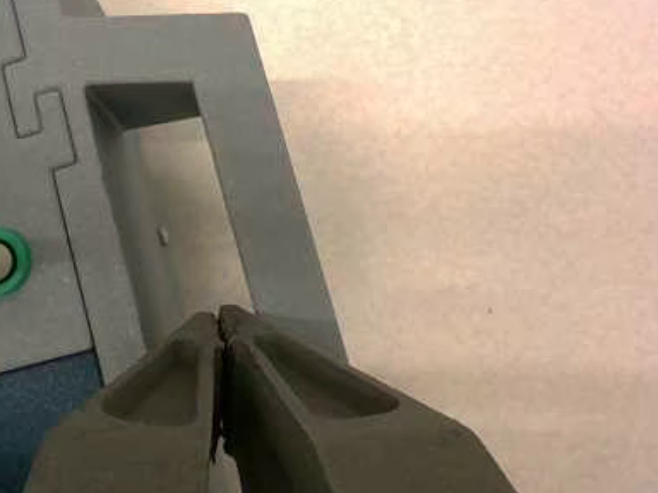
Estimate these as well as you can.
### What depth would a depth sensor at the camera report for the grey handle located at (261, 209)? Answer in millimetres. Leave out the unit.
144

### How far is the grey handle located at (261, 209) from the point at (526, 346)? Answer in millimetres. Leave out the unit.
121

### Of the point at (275, 308) and the point at (523, 74), is the latter farther from the camera? (Y/N)
Y

### Please tell me the depth of the point at (526, 346) as seen from the camera. Answer in millimetres. Leave out the unit.
235

### What's the camera depth reading for the point at (595, 52)? Answer in millimetres. Leave out the unit.
242

### Of the two, the point at (269, 281) and the point at (196, 165), which one is farther back?
point at (196, 165)

### How far would I have to move to get from the point at (196, 165) to the point at (523, 74) in a straight line? Answer in millimetres. Leave out the unit.
105

### How far is the point at (460, 285) from me, looking through this camera? Answer in millimetres. Leave out the unit.
235

